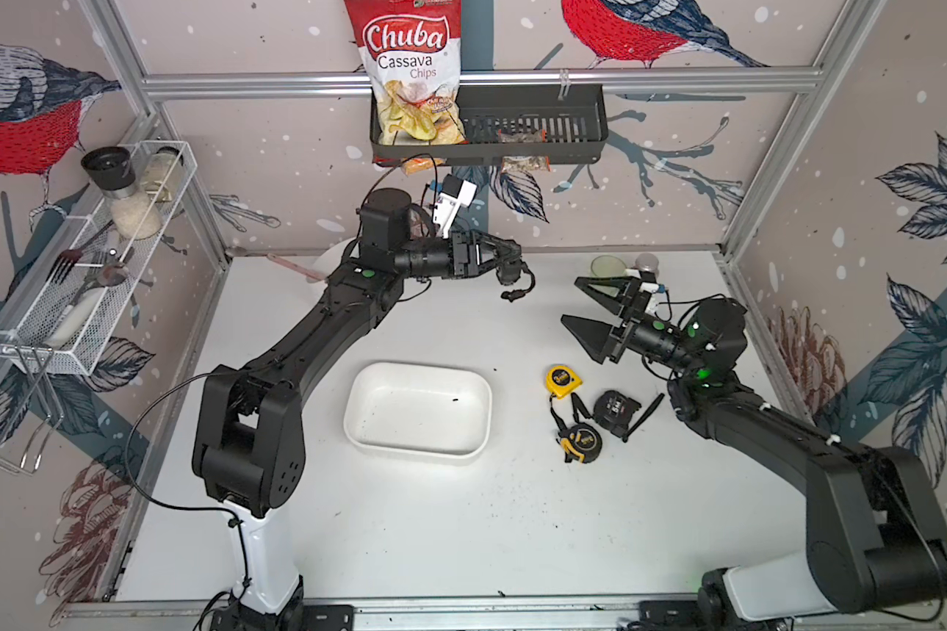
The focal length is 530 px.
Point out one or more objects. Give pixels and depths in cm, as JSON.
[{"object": "white wire rack", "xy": [66, 317], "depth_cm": 70.3}, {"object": "black lid jar", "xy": [134, 217], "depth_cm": 79.2}, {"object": "metal fork", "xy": [68, 259], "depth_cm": 72.0}, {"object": "metal spoon", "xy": [109, 274], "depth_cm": 71.9}, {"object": "red cassava chips bag", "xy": [411, 36], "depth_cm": 82.9}, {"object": "pink utensil handle", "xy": [286, 263], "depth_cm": 102.4}]
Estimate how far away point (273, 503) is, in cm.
50.9
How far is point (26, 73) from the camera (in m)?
0.73
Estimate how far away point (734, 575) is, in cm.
64.1
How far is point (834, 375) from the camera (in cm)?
95.3
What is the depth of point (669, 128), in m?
1.07
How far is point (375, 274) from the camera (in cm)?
68.4
